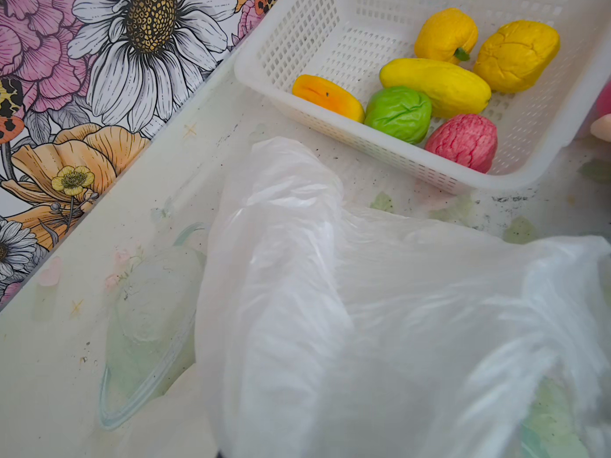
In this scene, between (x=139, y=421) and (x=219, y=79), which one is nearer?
(x=139, y=421)

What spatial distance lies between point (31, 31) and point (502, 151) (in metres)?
0.579

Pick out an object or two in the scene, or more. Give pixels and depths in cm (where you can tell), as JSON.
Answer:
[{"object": "basket", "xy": [308, 24], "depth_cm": 42.9}, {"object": "bag", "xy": [377, 320]}]

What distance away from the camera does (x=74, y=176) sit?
0.460m

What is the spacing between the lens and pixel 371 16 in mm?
460

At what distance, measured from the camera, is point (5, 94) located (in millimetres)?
330

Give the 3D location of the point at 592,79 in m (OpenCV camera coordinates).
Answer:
(0.239, -0.120, 0.282)

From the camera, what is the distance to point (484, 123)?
0.322 m

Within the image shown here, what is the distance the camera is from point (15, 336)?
0.435 m

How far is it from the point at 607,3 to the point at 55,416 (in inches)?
30.92

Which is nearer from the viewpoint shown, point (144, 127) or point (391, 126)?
point (391, 126)

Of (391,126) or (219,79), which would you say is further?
(219,79)

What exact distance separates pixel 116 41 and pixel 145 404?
484mm

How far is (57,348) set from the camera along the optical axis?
0.415 m

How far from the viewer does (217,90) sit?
51.4 centimetres

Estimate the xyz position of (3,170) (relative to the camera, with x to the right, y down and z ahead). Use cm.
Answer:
(-44.9, -8.1, 37.6)

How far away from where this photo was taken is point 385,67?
38.9 centimetres

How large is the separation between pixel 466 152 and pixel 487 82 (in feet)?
0.359
